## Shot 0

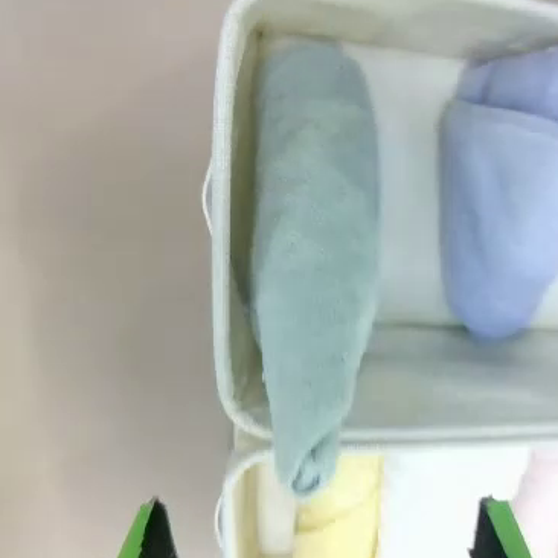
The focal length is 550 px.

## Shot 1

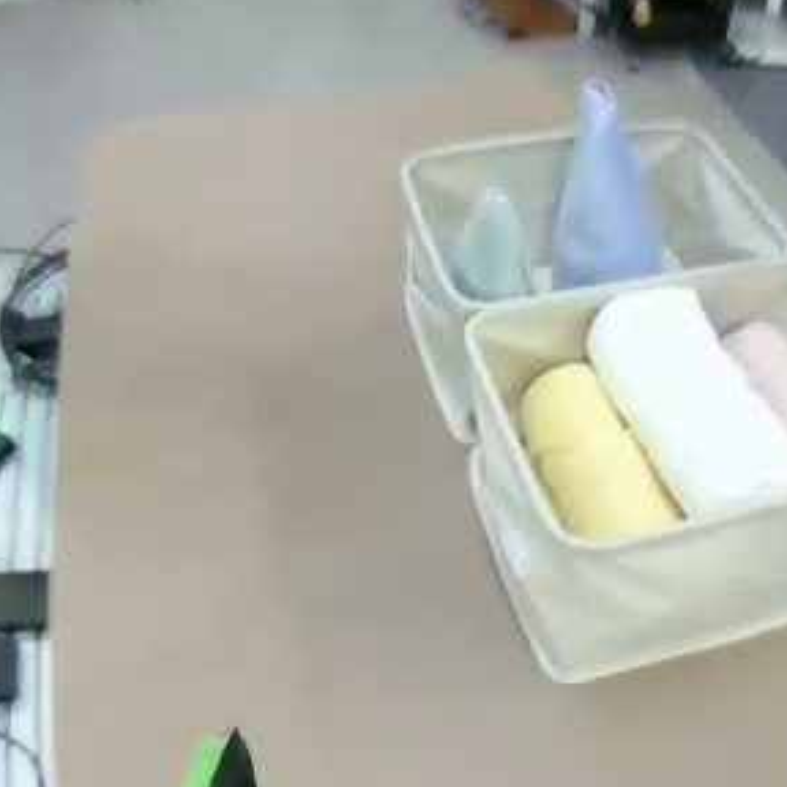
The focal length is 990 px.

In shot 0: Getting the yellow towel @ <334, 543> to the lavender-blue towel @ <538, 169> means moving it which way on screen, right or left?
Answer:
Right
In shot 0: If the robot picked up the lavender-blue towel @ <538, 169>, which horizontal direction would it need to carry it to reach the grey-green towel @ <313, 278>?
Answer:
Left
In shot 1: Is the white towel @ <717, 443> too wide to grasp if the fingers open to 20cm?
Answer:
No
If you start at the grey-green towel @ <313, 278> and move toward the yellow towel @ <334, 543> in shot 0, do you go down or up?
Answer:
Down
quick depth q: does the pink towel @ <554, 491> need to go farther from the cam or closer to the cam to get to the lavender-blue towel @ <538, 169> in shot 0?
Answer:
Closer
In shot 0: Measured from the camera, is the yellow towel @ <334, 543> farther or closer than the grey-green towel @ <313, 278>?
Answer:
Farther
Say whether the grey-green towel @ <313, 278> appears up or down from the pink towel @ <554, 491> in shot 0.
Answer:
Up
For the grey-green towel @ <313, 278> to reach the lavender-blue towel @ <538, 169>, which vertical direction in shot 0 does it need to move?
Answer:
Up
